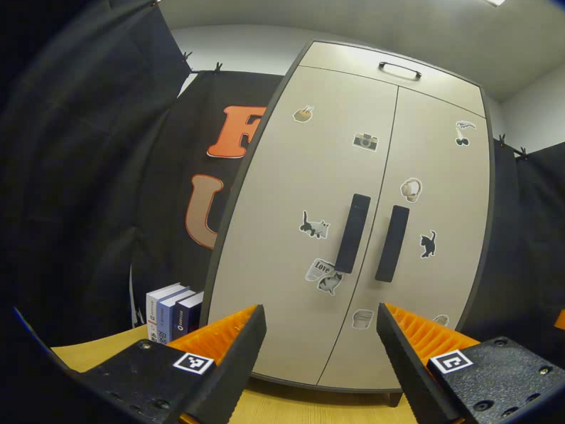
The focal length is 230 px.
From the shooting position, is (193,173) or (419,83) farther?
(193,173)

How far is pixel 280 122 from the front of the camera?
414mm

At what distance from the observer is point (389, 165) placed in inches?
14.51

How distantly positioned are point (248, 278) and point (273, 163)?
23.8 centimetres

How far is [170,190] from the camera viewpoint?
0.876 meters

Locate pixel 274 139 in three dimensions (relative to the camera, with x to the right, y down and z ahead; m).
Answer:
(-0.018, -0.155, 0.409)

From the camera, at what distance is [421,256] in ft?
1.132

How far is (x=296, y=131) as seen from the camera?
15.94 inches

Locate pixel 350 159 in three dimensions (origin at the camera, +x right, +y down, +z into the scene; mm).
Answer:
(120, -106, 382)

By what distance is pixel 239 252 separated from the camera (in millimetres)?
393

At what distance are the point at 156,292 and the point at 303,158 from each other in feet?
1.480

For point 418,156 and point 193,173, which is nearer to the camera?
point 418,156

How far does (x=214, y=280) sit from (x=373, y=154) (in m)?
0.396

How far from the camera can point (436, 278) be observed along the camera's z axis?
333 millimetres

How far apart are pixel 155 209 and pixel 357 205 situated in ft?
2.706

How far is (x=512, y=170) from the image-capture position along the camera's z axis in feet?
2.252

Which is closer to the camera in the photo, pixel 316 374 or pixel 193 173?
pixel 316 374
